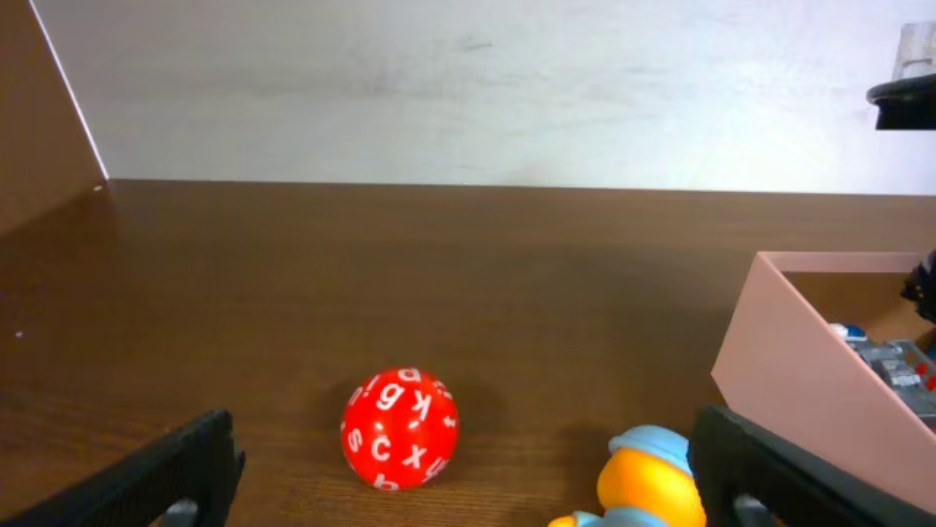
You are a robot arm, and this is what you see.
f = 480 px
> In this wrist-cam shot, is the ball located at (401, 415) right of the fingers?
No
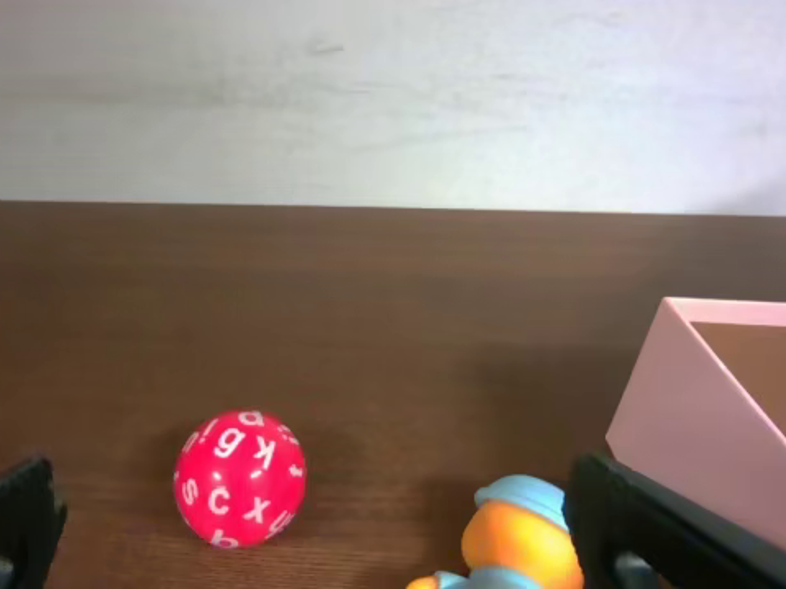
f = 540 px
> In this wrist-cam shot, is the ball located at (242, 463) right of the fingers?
No
